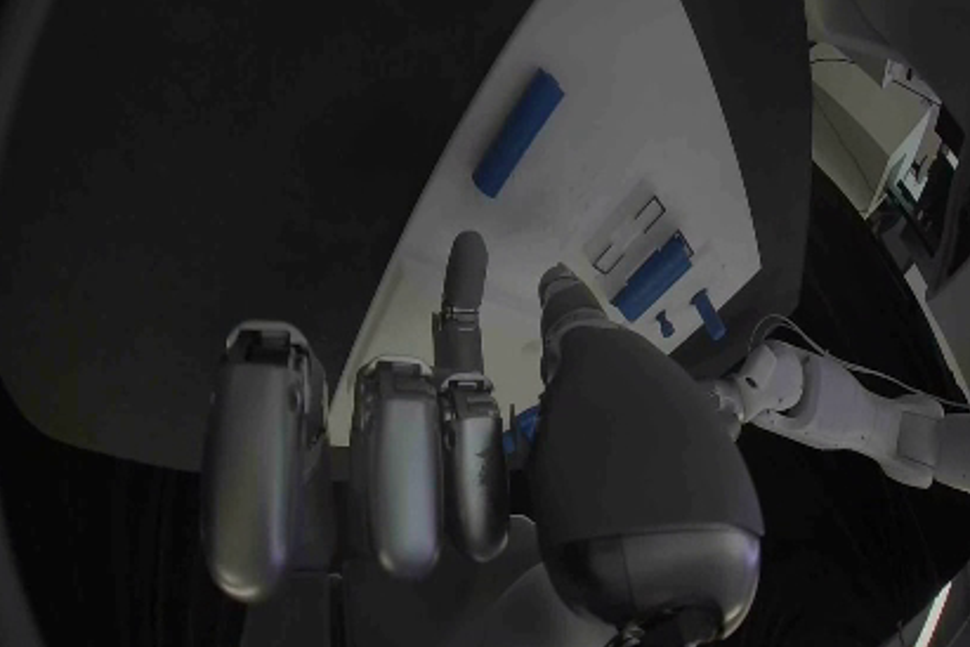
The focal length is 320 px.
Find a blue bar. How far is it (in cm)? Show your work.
Pixel: (536, 102)
Edges: (479, 190), (553, 78)
Span in the image = √((553 − 479)² + (190 − 78)²) = 134 px
Physical span ≈ 5.0 cm
Depth = focal length × physical span ÷ span in the image = 320 × 5.0 ÷ 134 = 11.9 cm
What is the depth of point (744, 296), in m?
0.38
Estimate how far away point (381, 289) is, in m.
0.18
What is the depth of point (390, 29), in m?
0.09
